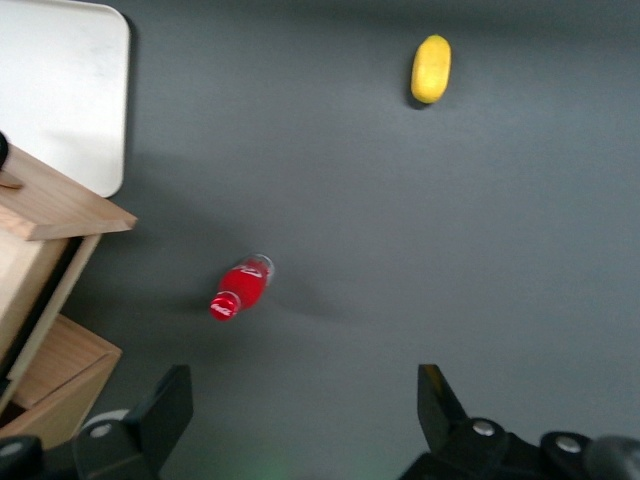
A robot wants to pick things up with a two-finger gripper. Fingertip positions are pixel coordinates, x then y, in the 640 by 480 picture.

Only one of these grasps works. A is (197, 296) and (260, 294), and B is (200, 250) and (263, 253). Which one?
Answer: A

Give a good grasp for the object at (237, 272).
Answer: [[215, 286], [238, 320]]

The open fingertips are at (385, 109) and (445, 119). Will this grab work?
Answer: No

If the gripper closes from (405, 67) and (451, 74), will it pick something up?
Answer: Yes

